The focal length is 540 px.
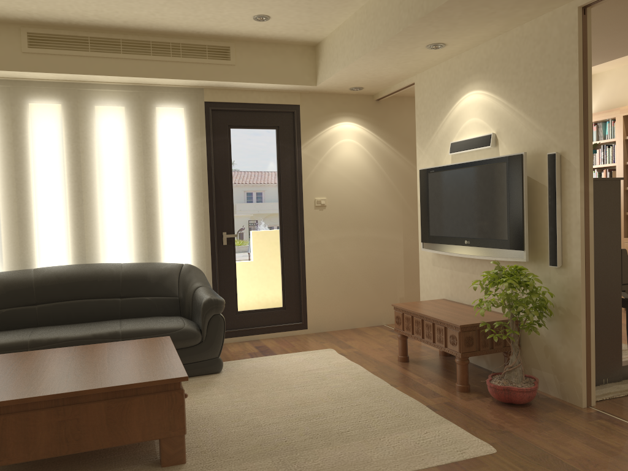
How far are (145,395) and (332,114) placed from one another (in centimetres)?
393

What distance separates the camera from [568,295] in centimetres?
358

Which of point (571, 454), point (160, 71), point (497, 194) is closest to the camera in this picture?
point (571, 454)

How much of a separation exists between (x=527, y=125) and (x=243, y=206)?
9.65ft

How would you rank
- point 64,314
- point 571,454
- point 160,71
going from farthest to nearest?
point 160,71 > point 64,314 > point 571,454

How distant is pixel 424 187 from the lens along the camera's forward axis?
4.97m

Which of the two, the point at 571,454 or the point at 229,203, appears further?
the point at 229,203

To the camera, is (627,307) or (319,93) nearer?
(627,307)

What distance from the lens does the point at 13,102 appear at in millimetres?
4862

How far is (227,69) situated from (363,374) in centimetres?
310

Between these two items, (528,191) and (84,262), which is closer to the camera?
(528,191)

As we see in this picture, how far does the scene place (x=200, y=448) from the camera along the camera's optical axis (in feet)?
10.2

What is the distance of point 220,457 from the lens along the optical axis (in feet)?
9.78

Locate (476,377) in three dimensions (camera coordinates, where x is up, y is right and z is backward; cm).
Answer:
(-110, 126, -422)

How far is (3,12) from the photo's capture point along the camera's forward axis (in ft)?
14.2

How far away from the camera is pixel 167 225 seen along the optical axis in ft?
17.6

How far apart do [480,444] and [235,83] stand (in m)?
3.87

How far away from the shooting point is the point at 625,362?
4.05 m

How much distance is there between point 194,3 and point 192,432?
3195mm

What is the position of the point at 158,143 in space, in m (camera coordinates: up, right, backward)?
(0.89, -1.51, -5.30)

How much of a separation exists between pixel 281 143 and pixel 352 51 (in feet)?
4.64

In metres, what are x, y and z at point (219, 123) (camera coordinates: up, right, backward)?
(1.14, -0.96, -5.54)

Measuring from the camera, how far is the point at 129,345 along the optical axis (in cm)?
362
